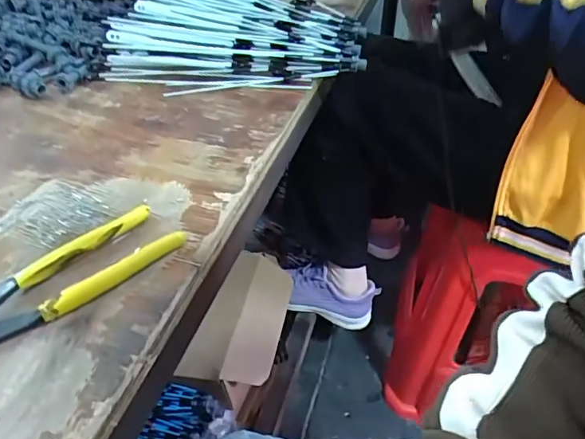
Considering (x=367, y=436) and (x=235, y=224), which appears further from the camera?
(x=367, y=436)

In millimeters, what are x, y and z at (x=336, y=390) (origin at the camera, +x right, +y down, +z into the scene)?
(103, 401, 1188)

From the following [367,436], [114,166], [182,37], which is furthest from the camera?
[367,436]

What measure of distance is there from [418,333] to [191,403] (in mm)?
529

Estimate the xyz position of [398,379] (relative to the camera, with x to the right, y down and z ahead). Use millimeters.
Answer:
(253, 385, 1221)

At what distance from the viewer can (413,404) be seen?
1.14m

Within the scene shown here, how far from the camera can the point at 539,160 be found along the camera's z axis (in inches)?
26.70

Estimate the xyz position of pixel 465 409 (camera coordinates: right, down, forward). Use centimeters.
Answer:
(9.1, 10.0, 27.0)

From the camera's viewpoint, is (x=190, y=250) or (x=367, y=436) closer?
(x=190, y=250)

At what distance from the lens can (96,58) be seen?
0.64 meters

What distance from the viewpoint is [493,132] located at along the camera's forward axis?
0.78 meters

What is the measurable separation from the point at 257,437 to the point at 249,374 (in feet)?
1.30

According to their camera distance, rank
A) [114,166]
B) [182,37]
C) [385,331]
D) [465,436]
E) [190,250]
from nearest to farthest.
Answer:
[465,436]
[190,250]
[114,166]
[182,37]
[385,331]

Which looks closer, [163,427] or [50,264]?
[50,264]

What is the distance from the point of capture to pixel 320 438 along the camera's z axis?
1.10 meters

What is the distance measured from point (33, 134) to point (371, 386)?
964 millimetres

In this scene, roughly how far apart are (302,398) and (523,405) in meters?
0.96

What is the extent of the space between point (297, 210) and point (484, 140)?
0.44 metres

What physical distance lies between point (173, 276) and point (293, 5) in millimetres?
464

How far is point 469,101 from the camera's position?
2.467 feet

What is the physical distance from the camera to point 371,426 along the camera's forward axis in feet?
3.69

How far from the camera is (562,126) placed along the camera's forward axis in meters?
0.64

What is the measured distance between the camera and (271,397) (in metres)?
0.96
